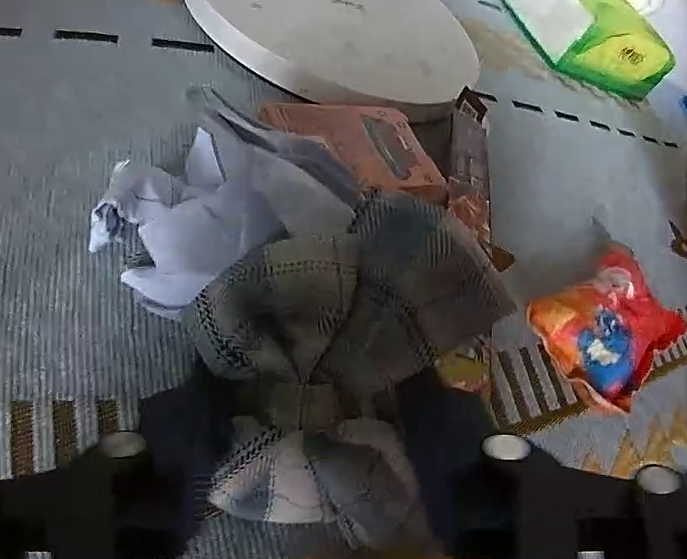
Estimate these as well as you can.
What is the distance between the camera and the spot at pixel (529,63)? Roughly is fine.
About 12 inches

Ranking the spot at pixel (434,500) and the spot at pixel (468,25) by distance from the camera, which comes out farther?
The spot at pixel (468,25)

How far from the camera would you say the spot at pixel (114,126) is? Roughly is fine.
About 6 inches

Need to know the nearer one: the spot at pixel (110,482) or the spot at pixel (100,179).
The spot at pixel (110,482)

